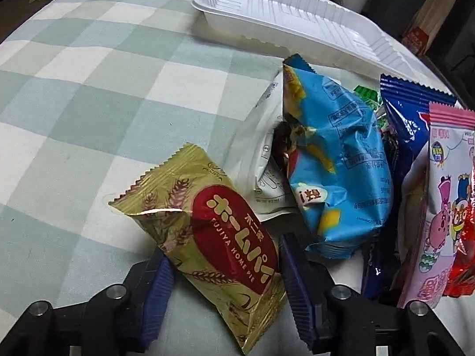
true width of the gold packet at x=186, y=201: 3.9 centimeters
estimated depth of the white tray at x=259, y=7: 33.9 centimeters
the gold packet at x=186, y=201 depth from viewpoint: 9.7 centimeters
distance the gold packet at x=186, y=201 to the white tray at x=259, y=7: 35.2 centimeters
